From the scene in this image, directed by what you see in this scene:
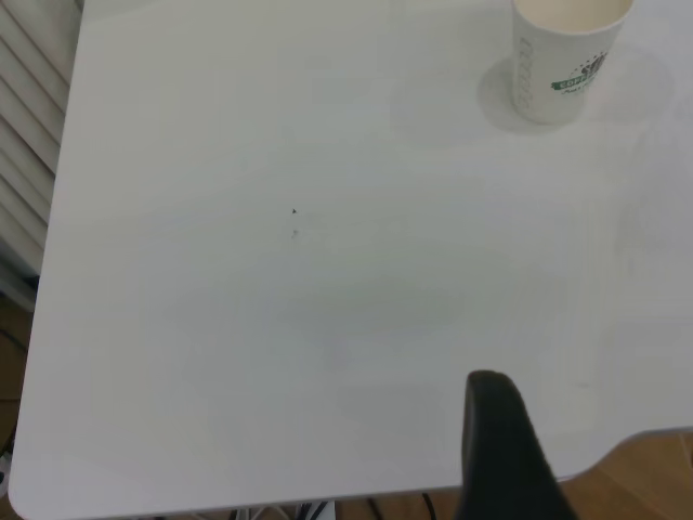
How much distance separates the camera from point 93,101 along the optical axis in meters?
0.626

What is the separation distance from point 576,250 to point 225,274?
0.276 meters

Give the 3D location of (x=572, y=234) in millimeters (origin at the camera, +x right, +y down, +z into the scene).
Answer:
(171, -26, 522)

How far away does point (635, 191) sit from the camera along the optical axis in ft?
1.757

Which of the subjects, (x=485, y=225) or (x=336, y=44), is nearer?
(x=485, y=225)

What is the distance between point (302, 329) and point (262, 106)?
0.225 metres

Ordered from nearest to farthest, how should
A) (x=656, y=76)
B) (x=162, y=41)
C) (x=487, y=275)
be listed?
(x=487, y=275)
(x=656, y=76)
(x=162, y=41)

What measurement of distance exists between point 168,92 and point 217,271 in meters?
0.199

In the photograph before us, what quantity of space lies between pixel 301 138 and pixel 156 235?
0.496 feet

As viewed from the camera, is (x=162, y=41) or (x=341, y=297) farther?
(x=162, y=41)

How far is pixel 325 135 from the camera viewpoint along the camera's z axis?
0.587m

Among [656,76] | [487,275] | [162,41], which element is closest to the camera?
[487,275]

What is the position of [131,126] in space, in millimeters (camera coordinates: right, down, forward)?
(-203, -130, 609)

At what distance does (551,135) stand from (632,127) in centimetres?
6.7

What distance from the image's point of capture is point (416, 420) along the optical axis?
0.467m

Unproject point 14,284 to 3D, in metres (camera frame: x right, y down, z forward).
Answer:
(-0.497, 0.024, 0.982)

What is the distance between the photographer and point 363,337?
499 mm

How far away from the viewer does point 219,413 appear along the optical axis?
48.1 cm

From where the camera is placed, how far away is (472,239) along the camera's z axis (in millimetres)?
528

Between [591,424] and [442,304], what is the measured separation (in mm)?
132

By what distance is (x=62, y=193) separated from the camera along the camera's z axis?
58.1 centimetres

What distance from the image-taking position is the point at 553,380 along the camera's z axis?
1.546ft

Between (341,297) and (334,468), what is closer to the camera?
(334,468)
